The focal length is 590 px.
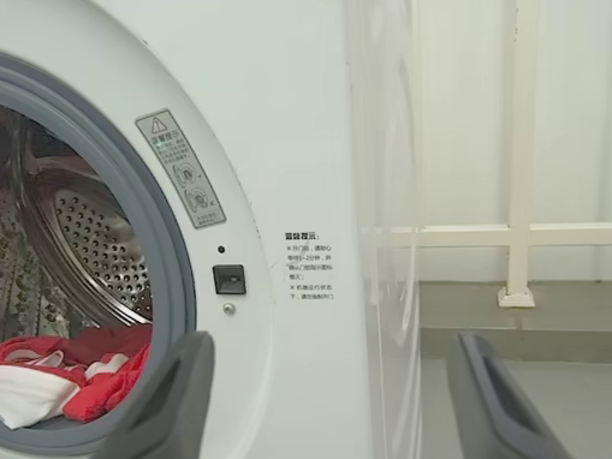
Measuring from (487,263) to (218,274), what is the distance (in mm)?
830

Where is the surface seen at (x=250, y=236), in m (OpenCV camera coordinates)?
(-0.036, 0.005, 0.376)

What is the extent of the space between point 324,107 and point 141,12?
116 mm

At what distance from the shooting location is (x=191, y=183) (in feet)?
1.23

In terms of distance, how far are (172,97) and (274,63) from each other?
2.86 inches

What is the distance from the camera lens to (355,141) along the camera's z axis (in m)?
0.33

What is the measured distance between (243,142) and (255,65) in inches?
1.71

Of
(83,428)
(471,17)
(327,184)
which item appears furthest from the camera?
(471,17)

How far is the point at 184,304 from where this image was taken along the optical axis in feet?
1.33

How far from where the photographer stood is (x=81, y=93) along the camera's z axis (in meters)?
0.37

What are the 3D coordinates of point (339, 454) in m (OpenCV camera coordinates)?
(0.022, 0.153, 0.394)

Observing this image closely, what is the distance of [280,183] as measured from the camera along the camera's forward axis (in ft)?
1.13

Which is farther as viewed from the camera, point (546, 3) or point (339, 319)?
point (546, 3)

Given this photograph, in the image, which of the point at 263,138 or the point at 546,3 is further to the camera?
the point at 546,3

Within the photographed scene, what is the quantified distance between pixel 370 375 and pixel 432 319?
0.68 metres

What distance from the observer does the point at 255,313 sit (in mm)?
393

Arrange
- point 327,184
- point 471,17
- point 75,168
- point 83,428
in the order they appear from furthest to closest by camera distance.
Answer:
point 471,17, point 75,168, point 83,428, point 327,184

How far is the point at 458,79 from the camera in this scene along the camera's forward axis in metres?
1.03

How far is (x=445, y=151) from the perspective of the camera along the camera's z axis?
107.0 centimetres

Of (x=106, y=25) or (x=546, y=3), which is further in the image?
(x=546, y=3)

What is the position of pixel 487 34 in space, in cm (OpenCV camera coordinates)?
(30.2, -32.6, 99.4)

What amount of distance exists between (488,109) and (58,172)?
703 mm

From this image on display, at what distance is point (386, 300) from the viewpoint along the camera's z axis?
42.7 centimetres
